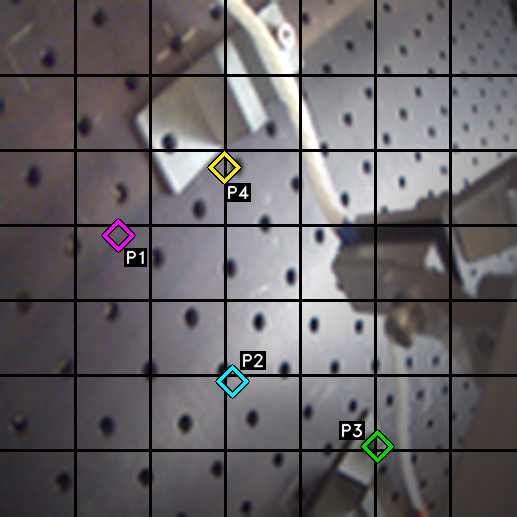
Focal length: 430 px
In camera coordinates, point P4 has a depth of 7 inches.
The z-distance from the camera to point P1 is 6 inches.
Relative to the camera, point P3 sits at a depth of 9 inches.
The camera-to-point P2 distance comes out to 7 inches.
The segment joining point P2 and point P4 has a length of 3 inches.
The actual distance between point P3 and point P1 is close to 6 inches.
